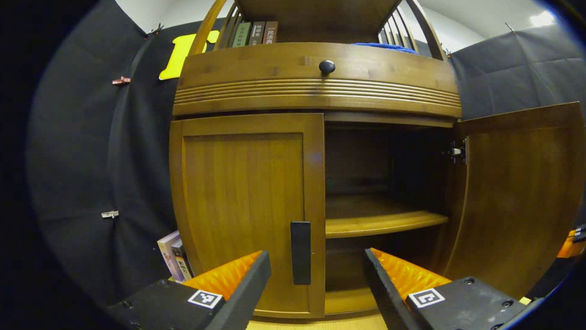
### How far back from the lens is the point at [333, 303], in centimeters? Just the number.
39.1

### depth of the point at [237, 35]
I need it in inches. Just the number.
20.4

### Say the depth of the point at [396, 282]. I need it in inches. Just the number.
3.3

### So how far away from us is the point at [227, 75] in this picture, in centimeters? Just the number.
30.6

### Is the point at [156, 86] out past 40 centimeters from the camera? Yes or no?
Yes

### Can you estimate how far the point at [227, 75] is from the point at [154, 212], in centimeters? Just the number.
84.1

